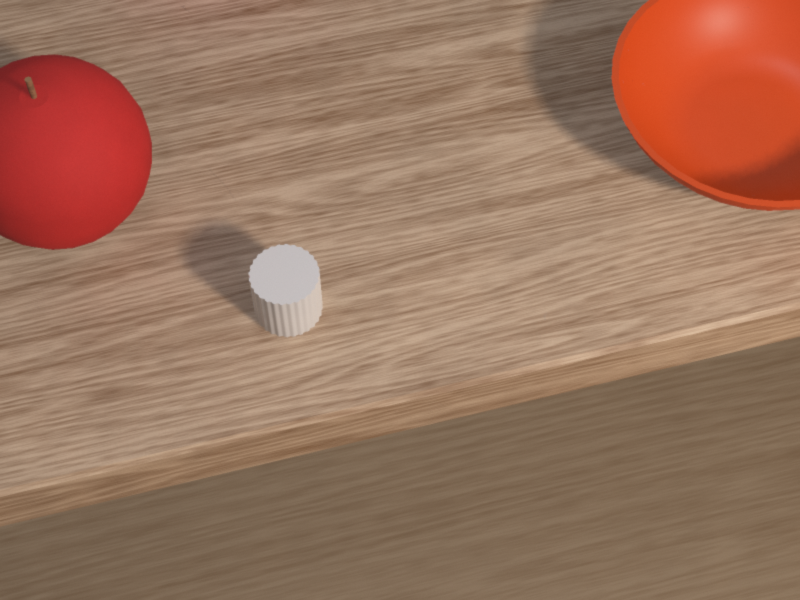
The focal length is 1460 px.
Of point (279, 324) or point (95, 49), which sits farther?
point (95, 49)

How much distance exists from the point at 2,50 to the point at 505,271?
0.826 feet

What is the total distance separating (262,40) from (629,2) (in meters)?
0.17

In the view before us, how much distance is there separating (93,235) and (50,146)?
0.145ft

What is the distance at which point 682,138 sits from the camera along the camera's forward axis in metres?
0.63

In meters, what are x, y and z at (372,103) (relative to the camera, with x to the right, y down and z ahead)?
(-0.012, -0.087, 0.645)

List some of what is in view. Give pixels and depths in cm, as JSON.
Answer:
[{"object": "cap", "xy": [286, 290], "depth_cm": 56.6}]

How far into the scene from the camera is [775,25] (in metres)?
0.65

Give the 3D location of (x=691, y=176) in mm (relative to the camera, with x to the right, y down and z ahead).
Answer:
(122, -52, 612)

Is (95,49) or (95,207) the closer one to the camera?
(95,207)

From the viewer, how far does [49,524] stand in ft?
4.01

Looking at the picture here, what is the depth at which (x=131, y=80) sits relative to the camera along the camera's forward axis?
2.138 ft

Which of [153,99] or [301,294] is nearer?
[301,294]

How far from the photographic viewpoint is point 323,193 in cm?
62.1

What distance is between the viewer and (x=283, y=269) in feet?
1.87

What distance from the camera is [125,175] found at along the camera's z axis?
0.57 metres

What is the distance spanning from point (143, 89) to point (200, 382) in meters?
0.15

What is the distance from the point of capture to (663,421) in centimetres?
127.0
